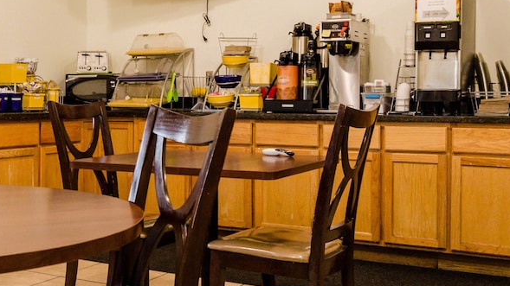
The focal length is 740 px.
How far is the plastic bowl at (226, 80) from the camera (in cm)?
541.4
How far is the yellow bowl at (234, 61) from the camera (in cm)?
559.8
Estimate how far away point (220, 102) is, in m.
5.285
